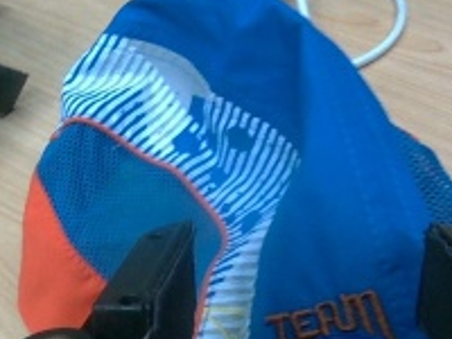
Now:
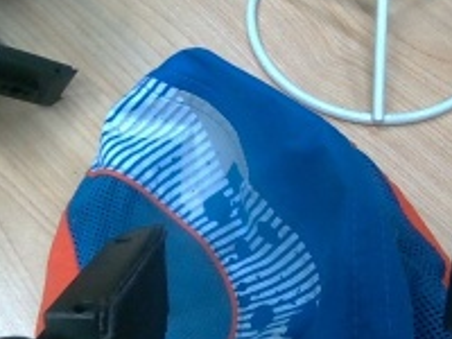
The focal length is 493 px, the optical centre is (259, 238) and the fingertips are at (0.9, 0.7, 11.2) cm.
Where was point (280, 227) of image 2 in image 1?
[250, 122]
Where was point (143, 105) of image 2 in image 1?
[99, 61]
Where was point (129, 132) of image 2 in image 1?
[89, 88]
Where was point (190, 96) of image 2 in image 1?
[142, 43]
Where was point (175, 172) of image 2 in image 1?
[140, 116]
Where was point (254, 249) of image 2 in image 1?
[229, 170]
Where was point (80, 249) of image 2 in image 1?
[55, 199]
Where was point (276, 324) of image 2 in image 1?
[264, 219]
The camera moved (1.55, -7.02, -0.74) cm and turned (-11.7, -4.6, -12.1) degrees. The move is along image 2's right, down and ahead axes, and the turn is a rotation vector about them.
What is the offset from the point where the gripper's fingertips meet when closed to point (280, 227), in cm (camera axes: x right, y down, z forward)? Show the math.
In image 1: (250, 122)
Lens distortion: small
Without the rotation = (250, 122) rotated by (11.7, 4.6, 12.1) degrees = (328, 14)
Disparity in y = 14 - 227 = -213 px
Pixels from centre = 14 - 238 = -224 px
Depth = (focal length * move down - pixels from centre * move ahead) / disparity = (493 * (-7.02) - (-224) * (-0.74)) / (-213) = (-3460.86 - 165.76) / (-213) = -3626.62 / (-213) = 17.0 cm
Right of the camera = (x - centre x) * depth / focal length = (280 - 259) * 17.0 / 493 = 0.7 cm
Down from the camera = (y - centre y) * depth / focal length = (227 - 238) * 17.0 / 493 = -0.4 cm
From the fingertips = (right, down, depth) - fingertips = (0.7, -0.4, 17.0) - (0.9, 0.7, 11.2) = (-0.2, -1.1, 5.8) cm
Is that point where the fingertips would close? no
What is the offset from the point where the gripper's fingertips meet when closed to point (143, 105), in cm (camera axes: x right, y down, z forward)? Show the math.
In image 1: (99, 61)
Lens distortion: small
Without the rotation = (99, 61) rotated by (11.7, 4.6, 12.1) degrees = (182, -87)
Disparity in y = -87 - 105 = -192 px
Pixels from centre = -87 - 238 = -325 px
Depth = (focal length * move down - pixels from centre * move ahead) / disparity = (493 * (-7.02) - (-325) * (-0.74)) / (-192) = (-3460.86 - 240.5) / (-192) = -3701.36 / (-192) = 19.3 cm
Right of the camera = (x - centre x) * depth / focal length = (143 - 259) * 19.3 / 493 = -4.5 cm
Down from the camera = (y - centre y) * depth / focal length = (105 - 238) * 19.3 / 493 = -5.2 cm
From the fingertips = (right, down, depth) - fingertips = (-4.5, -5.2, 19.3) - (0.9, 0.7, 11.2) = (-5.4, -5.9, 8.1) cm
Is that point where the fingertips would close? no
